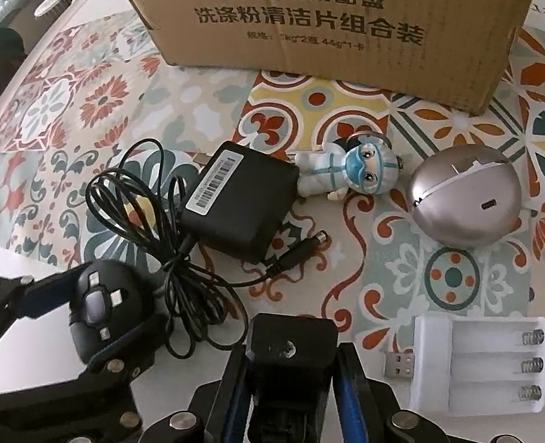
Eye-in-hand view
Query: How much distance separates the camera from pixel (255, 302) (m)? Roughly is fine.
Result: About 0.17 m
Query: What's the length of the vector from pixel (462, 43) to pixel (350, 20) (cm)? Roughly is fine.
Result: About 6 cm
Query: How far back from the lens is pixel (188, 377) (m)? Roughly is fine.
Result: About 0.16 m
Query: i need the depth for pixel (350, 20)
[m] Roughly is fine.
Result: About 0.16 m
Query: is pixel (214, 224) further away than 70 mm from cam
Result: Yes
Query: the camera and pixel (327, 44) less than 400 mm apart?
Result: Yes
